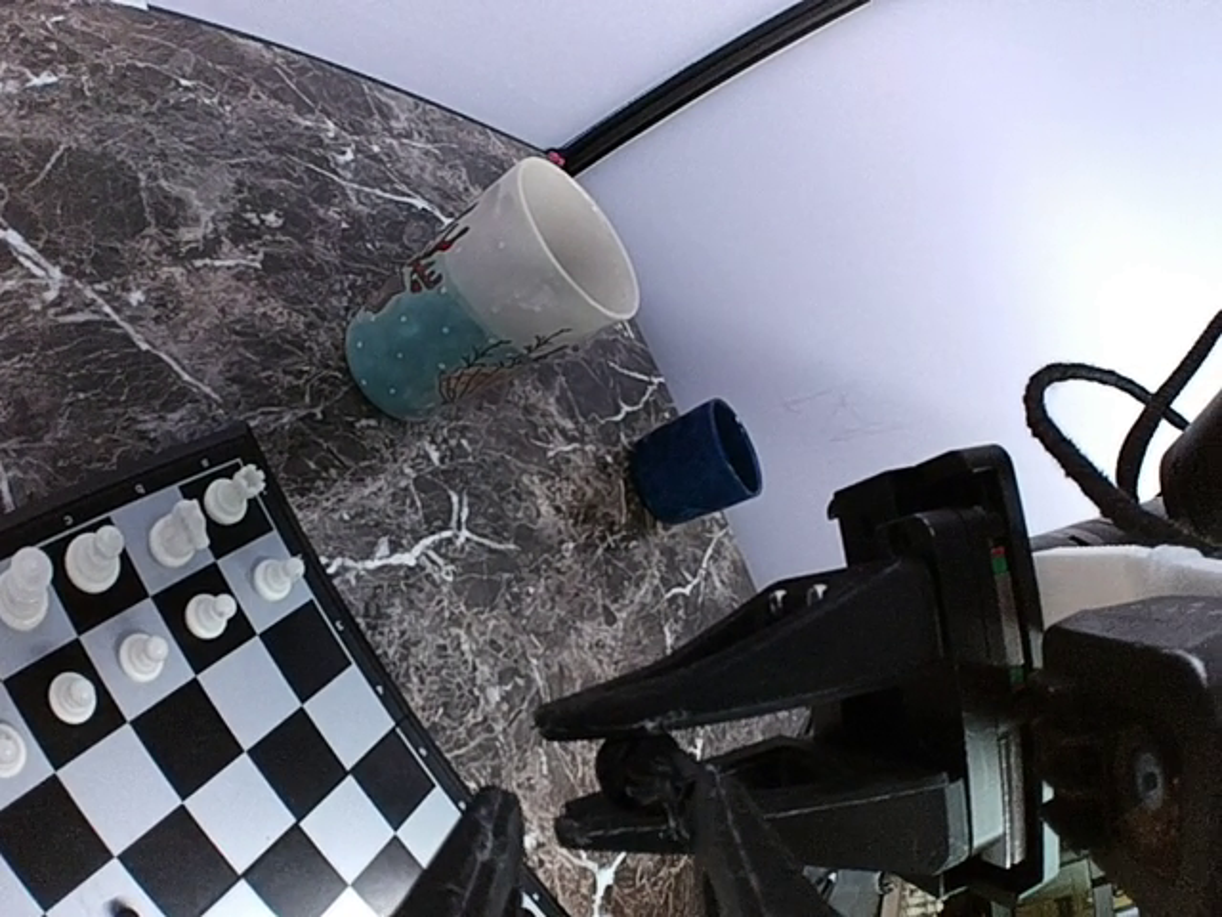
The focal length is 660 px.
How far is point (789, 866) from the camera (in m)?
0.064
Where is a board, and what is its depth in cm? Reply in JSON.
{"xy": [264, 782], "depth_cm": 19.3}
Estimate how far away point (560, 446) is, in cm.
48.1
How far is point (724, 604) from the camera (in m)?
0.609
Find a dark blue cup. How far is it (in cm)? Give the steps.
Position in the image: (694, 467)
Edges: (671, 420), (716, 510)
Apparent span = √((716 − 671)² + (510 − 420)²) = 101 px
Actual span ≈ 8.4 cm
Depth = focal length × actual span ÷ apparent span = 660 × 8.4 ÷ 101 = 54.9 cm
